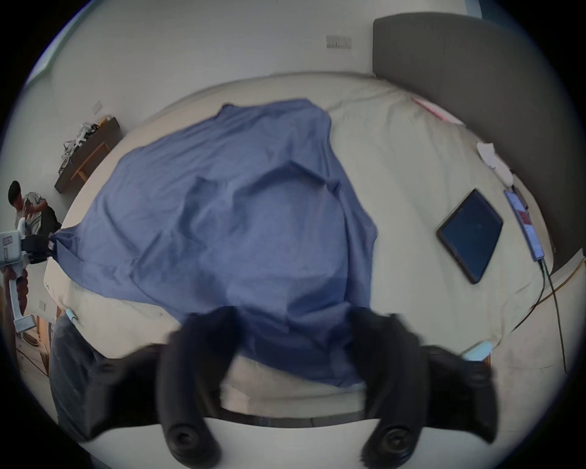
**Question:** So which is further, pixel (256, 98) or pixel (376, 191)?
**Answer:** pixel (256, 98)

**Question:** Say the depth of pixel (402, 225). Report lengths in cm. Roughly is fine.
**Answer:** 15

**Question:** what depth is pixel (365, 238) at
Report lengths in cm. Roughly is fine.
**Answer:** 15

**Question:** Can you tell how far pixel (229, 278) is from the camera? Report lengths in cm. Roughly is fine.
**Answer:** 15

**Question:** what depth is pixel (173, 299) at
Report lengths in cm. Roughly is fine.
**Answer:** 14

